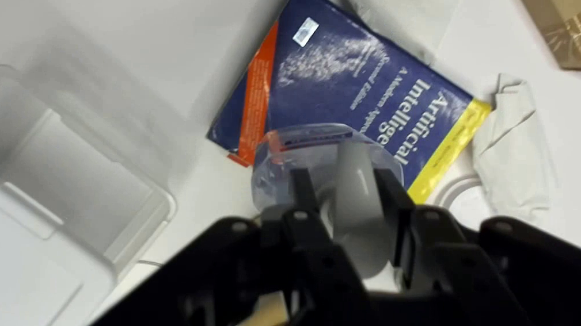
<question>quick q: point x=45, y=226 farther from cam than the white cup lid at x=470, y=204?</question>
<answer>nope</answer>
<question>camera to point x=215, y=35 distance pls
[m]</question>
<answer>roughly 0.457 m</answer>
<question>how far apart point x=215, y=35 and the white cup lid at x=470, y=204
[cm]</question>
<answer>roughly 35.4 cm</answer>
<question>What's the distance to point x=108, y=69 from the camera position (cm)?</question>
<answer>roughly 45.2 cm</answer>
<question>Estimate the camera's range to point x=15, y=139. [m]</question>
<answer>roughly 0.455 m</answer>
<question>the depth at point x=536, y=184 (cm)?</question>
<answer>roughly 52.1 cm</answer>
